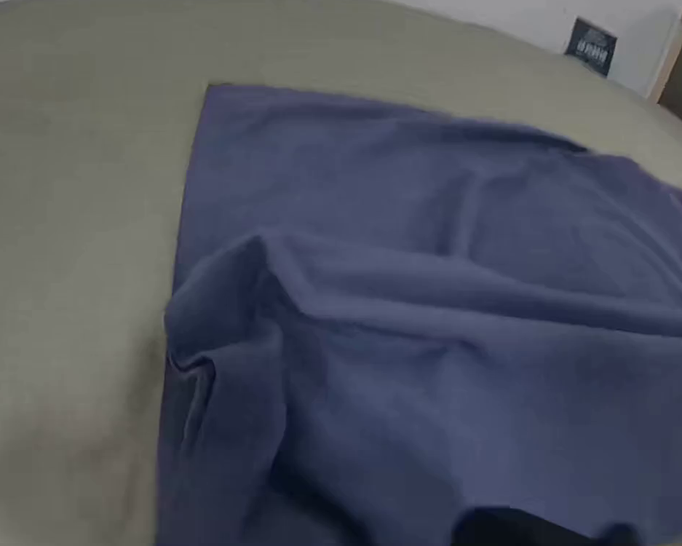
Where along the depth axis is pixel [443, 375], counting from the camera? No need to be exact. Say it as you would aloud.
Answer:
one hundred ninety millimetres
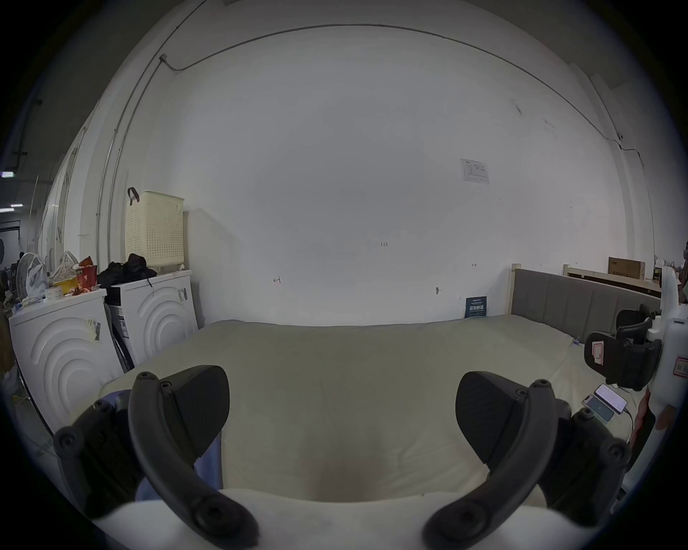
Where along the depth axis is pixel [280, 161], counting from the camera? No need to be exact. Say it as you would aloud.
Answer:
one thousand eighty-seven millimetres
